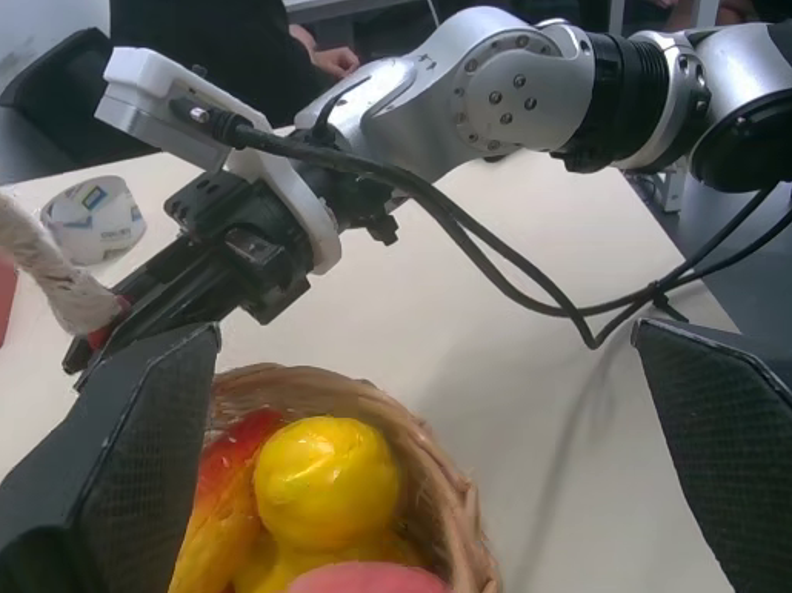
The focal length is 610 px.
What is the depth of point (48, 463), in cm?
6.2
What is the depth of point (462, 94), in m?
0.264
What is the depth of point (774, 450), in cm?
6.8
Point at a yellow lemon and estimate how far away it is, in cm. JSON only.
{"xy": [325, 480], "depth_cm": 25.0}
